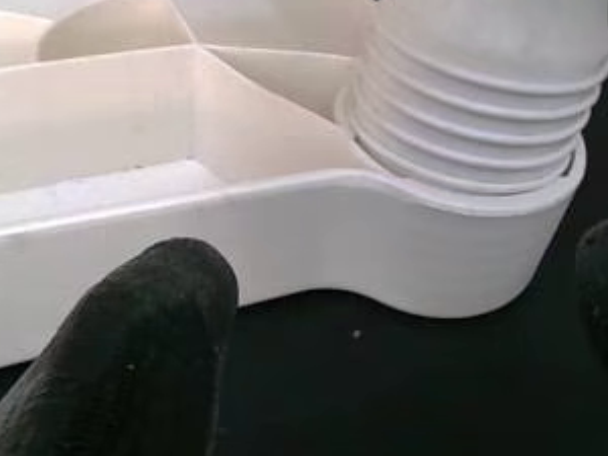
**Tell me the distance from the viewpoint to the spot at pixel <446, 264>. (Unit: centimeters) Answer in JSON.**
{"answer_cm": 19.1}

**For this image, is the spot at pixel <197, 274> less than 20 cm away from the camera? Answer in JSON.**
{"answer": true}

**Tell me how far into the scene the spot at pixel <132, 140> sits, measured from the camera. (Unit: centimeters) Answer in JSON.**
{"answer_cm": 22.2}

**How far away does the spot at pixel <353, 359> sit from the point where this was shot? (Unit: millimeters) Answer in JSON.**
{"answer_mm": 193}

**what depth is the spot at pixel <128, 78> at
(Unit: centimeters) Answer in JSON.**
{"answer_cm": 21.0}

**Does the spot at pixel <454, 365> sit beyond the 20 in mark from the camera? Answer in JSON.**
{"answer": false}

